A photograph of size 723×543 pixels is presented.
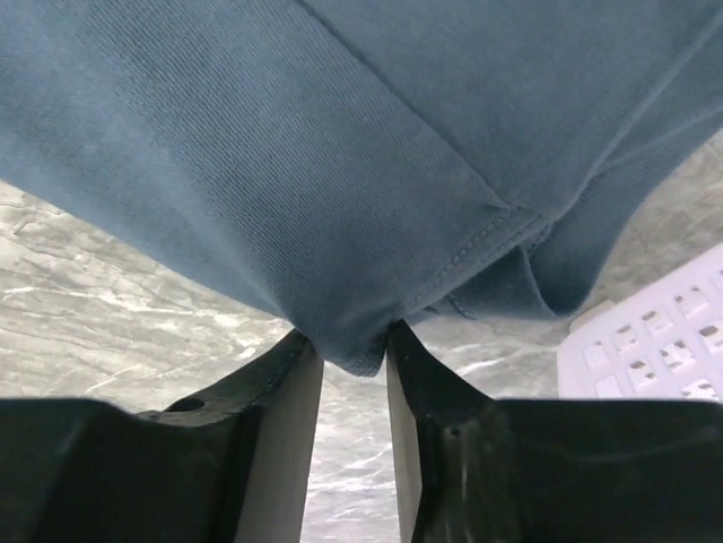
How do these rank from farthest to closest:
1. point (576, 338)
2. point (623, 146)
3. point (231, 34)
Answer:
point (576, 338) → point (623, 146) → point (231, 34)

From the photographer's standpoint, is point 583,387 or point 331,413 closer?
point 583,387

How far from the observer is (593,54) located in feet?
0.271

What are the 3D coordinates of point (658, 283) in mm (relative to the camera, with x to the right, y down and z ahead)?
(92, 4, 141)

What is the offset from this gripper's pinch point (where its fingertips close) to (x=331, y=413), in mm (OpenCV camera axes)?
(-12, 47, 52)

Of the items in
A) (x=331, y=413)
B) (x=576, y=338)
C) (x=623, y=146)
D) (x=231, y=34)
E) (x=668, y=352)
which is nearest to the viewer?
(x=231, y=34)

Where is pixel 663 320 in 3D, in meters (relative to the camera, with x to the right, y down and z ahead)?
(0.087, 0.015, 0.130)

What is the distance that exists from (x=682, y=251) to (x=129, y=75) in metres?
0.161

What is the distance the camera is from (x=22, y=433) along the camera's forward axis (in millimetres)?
32

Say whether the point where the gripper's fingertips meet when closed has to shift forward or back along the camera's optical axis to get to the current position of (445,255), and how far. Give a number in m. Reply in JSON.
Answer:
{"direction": "back", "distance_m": 0.036}

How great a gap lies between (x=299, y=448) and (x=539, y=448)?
0.080 metres

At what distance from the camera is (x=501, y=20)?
3.01 inches

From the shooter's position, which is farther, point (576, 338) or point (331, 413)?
point (331, 413)

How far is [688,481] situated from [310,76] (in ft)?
0.253

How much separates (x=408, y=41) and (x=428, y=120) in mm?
16

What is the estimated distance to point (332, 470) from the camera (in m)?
0.249

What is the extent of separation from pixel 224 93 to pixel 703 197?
13.3 cm

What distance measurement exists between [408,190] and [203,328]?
0.302 feet

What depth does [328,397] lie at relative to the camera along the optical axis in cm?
19.1

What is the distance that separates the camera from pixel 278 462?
0.261 ft

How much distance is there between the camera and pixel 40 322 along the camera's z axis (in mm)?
143

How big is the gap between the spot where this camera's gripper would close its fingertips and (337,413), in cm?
7.1

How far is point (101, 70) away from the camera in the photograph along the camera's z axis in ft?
0.249

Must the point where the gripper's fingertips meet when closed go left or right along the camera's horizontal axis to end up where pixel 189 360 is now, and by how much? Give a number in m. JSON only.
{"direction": "left", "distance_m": 0.062}

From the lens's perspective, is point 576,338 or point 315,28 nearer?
point 315,28

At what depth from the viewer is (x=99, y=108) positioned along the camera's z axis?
8.1 centimetres

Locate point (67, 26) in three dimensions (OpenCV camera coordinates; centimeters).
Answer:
(-4.9, -3.9, 7.1)
